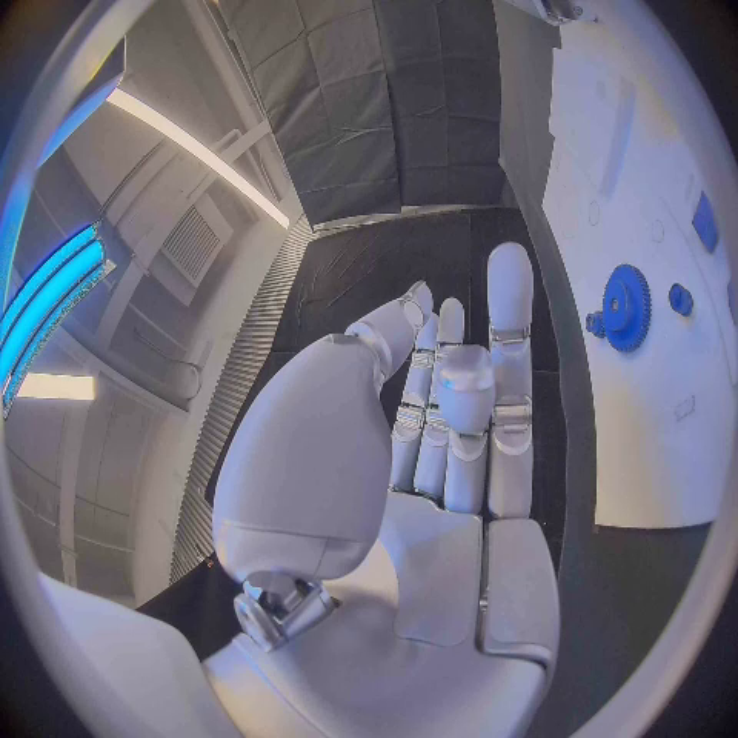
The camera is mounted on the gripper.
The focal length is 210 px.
Estimate depth: the surface at (317, 179). Roughly is fine.
1.08 m
Now find how far the surface at (317, 179) is from the surface at (377, 172). Roughly is fine.
0.39 m
Where along the depth axis is the surface at (434, 255), counting from the camera? Roughly is fine.
0.97 m
Estimate how far from the lens the surface at (340, 275) is. Roughly is fine.
1.15 m
Relative to the camera, is the surface at (243, 389) farther off than the surface at (437, 280)?
yes
Let me know the depth of the surface at (380, 286). Roughly is fine.
1.01 m
